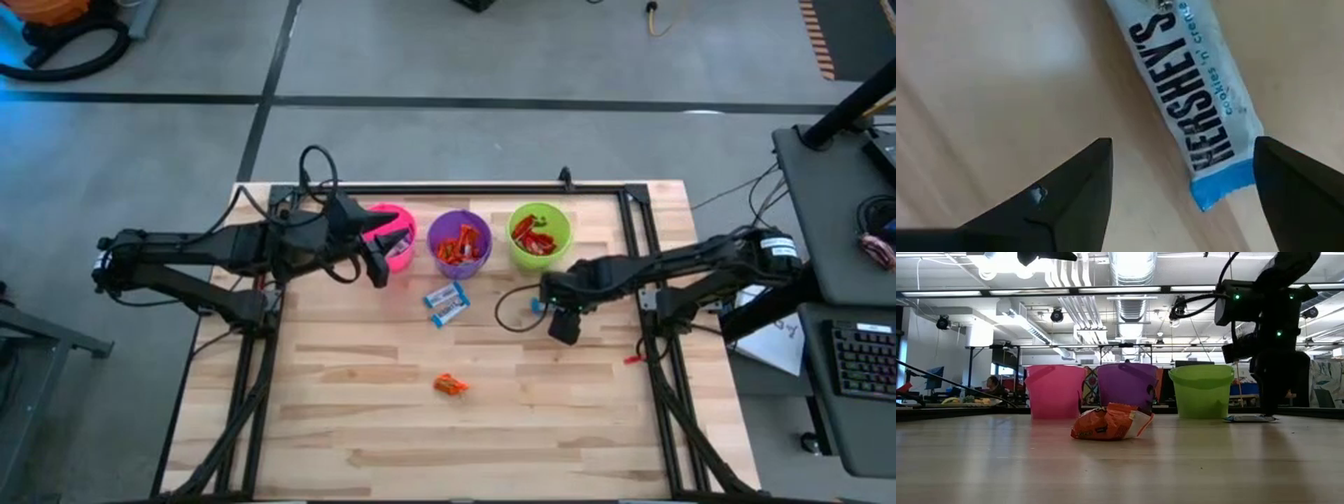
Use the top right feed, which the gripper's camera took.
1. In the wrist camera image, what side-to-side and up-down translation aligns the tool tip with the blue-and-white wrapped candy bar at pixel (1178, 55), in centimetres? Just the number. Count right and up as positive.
[-0.5, +2.9]
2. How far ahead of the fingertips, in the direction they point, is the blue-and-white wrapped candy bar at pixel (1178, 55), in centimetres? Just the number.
1.1
